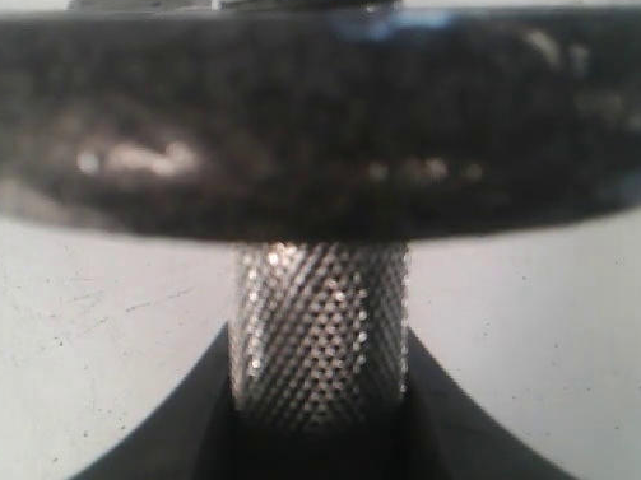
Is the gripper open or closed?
Partly open, around an object
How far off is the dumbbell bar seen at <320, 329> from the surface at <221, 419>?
0.7 in
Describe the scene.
A wide, glossy black object with rounded ends crosses the top of the view, and a silver cylinder with a knurled surface extends below it. Dark gripper fingers are on either side of the cylinder at the bottom. The background is a pale surface with small dark specks and scratches.
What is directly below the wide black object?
A textured metal cylinder
